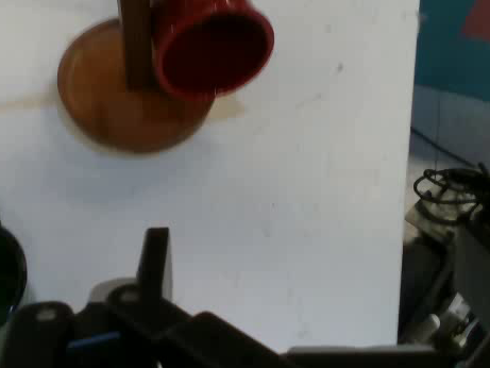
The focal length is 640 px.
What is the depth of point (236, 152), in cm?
57.3
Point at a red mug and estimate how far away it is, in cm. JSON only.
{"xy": [213, 42], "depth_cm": 58.1}
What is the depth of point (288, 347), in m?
0.481
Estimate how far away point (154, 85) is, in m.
0.589
